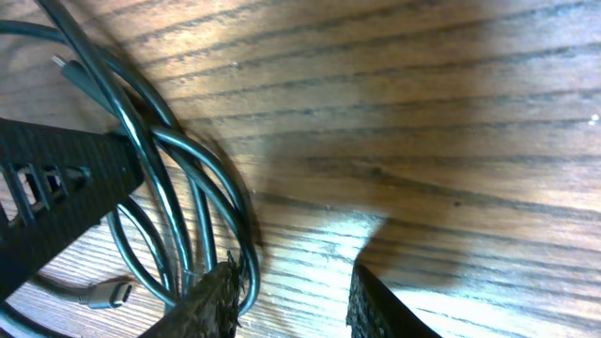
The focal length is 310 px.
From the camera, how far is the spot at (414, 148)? 76 mm.
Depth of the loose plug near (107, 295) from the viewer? 142 mm from the camera.
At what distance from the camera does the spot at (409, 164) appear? 77 mm from the camera.
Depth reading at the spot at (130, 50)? I'd say 91 mm.
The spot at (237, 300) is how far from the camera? It's roughly 89 mm from the lens.
